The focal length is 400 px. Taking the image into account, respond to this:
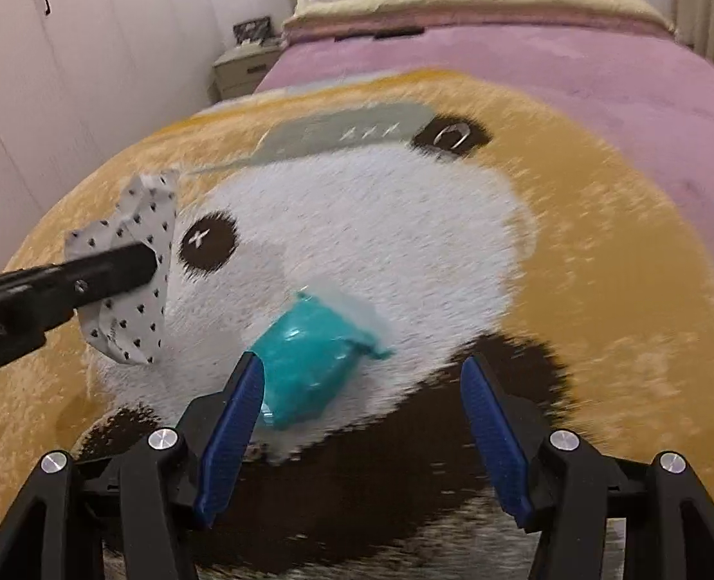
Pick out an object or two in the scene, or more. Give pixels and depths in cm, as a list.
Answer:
- packet [312, 363]: 14.7 cm
- blanket [612, 260]: 16.8 cm

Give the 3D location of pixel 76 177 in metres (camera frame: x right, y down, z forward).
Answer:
(-0.959, -0.364, 1.067)

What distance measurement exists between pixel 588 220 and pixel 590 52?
1.175 m

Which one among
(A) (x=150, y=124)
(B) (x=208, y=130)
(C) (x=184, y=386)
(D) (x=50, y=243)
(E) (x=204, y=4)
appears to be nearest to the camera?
(C) (x=184, y=386)

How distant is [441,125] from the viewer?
0.271m

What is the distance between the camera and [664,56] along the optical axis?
895 mm

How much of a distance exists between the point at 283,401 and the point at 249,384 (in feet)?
0.132

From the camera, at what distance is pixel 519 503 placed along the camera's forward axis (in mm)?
68

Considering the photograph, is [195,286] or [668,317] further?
[195,286]

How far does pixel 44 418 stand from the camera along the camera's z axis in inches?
6.80

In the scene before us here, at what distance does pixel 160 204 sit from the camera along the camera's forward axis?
6.21 inches

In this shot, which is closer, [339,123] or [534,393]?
[534,393]

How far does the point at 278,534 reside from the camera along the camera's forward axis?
0.413ft

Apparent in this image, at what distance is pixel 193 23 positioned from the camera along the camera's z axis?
1.694 meters

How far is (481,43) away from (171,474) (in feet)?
4.350

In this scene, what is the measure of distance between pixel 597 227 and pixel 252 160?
0.248m

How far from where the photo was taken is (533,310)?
0.537ft

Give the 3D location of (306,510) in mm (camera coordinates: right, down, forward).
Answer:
(-19, 82, 130)
